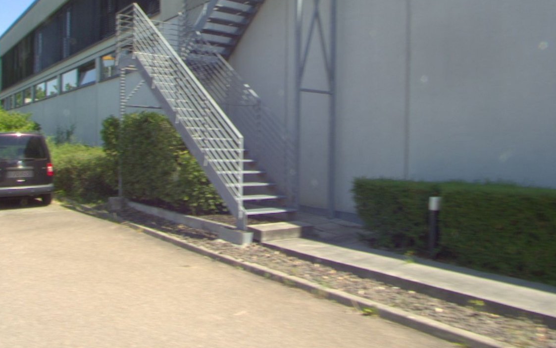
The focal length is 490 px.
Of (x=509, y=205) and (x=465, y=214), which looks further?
(x=465, y=214)

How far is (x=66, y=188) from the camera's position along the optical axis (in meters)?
13.5

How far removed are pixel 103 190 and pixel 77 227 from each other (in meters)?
3.28

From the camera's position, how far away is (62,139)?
19167 millimetres

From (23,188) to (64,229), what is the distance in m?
3.43

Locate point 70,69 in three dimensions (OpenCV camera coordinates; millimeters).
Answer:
(-9634, -4640, 21696)

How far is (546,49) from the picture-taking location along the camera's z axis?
612 cm

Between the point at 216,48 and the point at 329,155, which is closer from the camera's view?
the point at 329,155

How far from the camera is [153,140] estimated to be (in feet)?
30.5

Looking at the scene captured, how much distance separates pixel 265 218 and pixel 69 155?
7.27 meters

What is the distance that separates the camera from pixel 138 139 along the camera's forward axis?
382 inches

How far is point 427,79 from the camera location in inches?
291

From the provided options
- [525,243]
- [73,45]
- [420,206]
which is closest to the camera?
[525,243]

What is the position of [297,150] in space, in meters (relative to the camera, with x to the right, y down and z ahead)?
(0.30, -0.37, 7.85)

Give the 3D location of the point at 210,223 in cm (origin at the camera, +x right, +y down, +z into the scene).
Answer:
(-111, 77, 794)

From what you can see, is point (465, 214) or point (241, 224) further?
point (241, 224)

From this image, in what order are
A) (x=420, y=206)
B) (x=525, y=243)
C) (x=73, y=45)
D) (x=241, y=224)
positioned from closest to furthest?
1. (x=525, y=243)
2. (x=420, y=206)
3. (x=241, y=224)
4. (x=73, y=45)

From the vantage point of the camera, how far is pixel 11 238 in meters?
7.94

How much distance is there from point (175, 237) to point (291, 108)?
138 inches

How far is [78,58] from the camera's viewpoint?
67.1 feet

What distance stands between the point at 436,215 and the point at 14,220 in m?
8.13

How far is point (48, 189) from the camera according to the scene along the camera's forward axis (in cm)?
1184

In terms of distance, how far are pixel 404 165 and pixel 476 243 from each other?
2.33 meters
